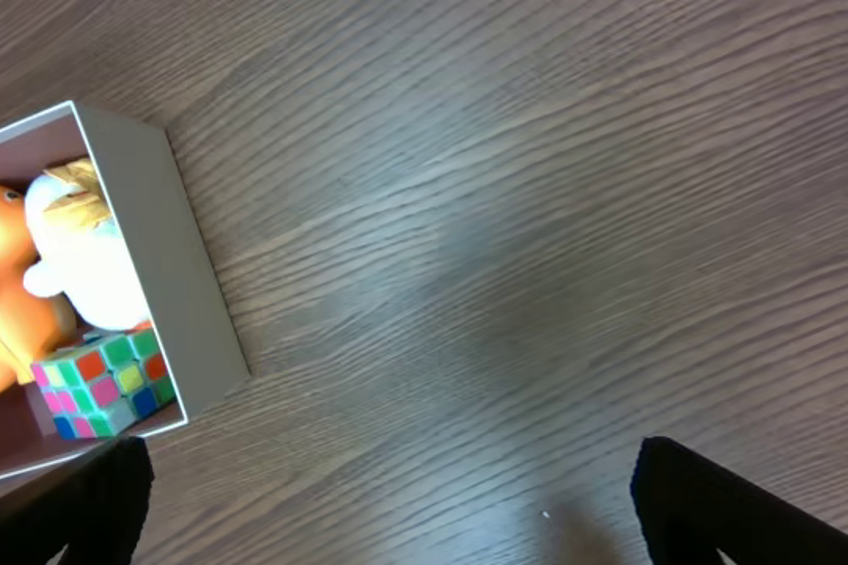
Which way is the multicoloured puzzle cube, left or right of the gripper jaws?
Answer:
left
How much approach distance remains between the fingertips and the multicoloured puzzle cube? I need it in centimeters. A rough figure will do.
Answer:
19 centimeters
